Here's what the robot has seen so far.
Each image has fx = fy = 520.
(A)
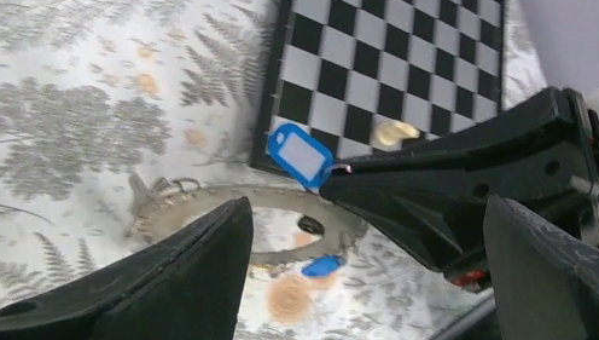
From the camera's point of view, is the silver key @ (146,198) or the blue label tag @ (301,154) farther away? The silver key.
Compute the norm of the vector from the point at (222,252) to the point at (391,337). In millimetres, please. About 440 millimetres.
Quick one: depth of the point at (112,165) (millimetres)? About 422 millimetres.
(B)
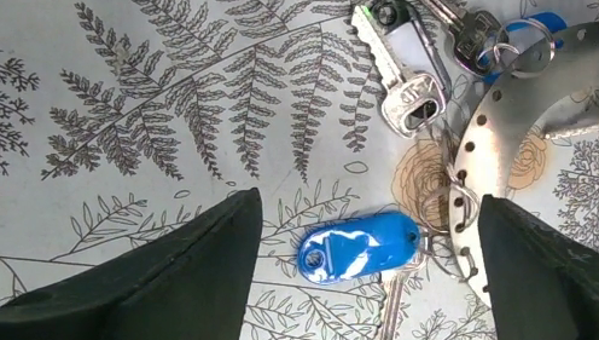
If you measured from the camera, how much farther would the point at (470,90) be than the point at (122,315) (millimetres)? About 126 millimetres.
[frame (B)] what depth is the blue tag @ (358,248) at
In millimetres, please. About 199 millimetres.
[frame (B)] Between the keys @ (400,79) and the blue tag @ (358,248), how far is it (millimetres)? About 66 millimetres.
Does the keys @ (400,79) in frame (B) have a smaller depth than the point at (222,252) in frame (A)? No.
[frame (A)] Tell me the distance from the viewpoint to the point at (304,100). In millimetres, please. About 488 millimetres.
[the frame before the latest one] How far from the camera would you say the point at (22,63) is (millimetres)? About 403 millimetres.
